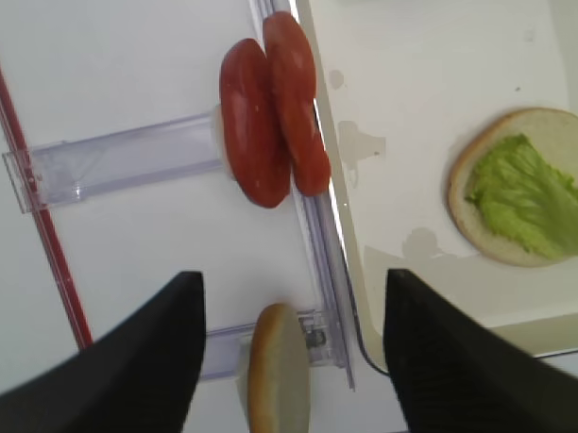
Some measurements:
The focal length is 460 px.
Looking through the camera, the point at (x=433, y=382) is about 3 inches away.
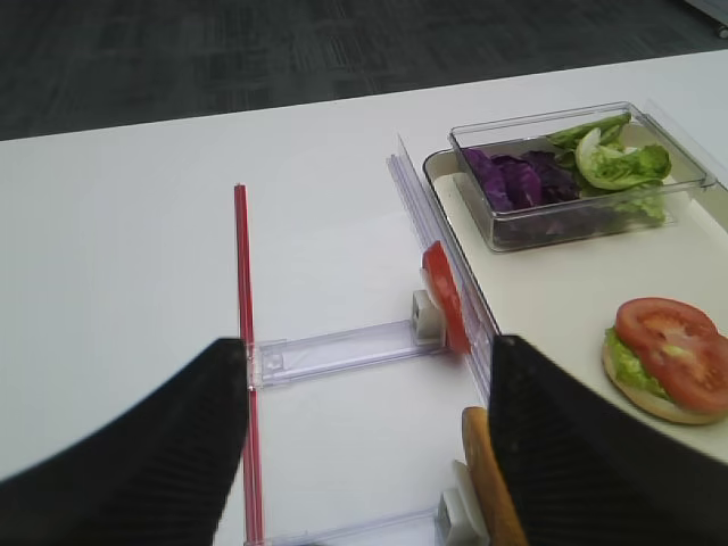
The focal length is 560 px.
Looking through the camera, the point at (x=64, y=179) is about 23 inches away.
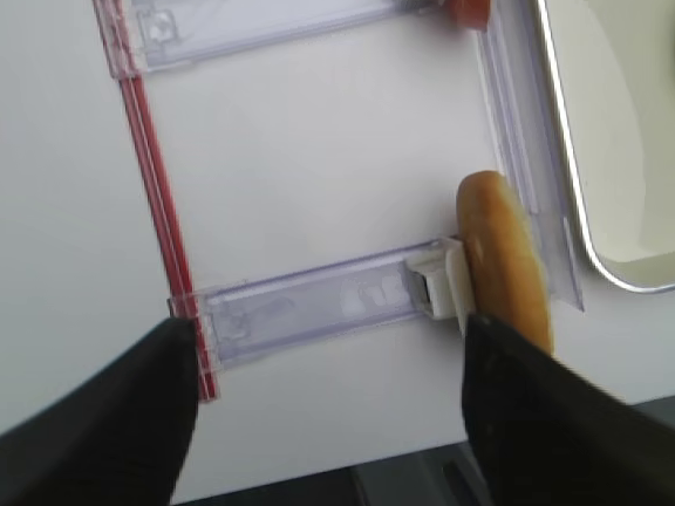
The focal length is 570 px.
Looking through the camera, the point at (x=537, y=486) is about 3 inches away.
